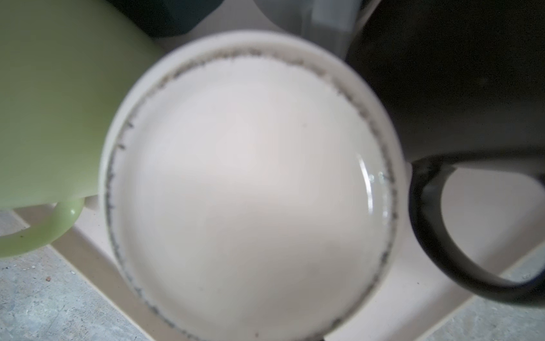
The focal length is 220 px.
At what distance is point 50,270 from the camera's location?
0.467 ft

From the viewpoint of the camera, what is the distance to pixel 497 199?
5.21 inches

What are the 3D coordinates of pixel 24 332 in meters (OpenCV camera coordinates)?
(-0.185, 0.112, 0.147)

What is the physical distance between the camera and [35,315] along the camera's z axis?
0.146m

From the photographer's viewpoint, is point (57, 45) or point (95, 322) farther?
point (95, 322)

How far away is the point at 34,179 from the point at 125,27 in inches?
2.40

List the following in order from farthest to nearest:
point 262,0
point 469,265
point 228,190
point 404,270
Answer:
point 404,270
point 262,0
point 469,265
point 228,190

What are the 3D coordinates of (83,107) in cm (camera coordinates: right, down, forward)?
(-5.5, -1.7, 6.3)

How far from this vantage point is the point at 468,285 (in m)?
0.079

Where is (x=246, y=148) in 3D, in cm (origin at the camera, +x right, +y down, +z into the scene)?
(-0.7, -0.5, 5.4)

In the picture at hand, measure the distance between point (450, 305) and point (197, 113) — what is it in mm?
179

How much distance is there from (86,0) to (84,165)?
49 millimetres

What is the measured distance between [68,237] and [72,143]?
0.364 ft

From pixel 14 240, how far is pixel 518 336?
0.310 metres

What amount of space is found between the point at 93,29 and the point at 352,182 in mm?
86

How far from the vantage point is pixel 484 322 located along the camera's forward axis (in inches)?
5.69

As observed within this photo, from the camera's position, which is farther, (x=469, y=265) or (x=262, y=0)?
(x=262, y=0)

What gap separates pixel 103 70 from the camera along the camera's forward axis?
68 mm

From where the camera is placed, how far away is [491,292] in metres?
0.071

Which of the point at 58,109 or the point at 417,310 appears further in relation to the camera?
the point at 417,310

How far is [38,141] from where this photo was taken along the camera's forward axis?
55mm

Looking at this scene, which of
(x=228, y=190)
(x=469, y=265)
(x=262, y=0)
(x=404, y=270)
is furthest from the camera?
(x=404, y=270)

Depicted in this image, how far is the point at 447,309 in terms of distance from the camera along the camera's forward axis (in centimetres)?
13.3
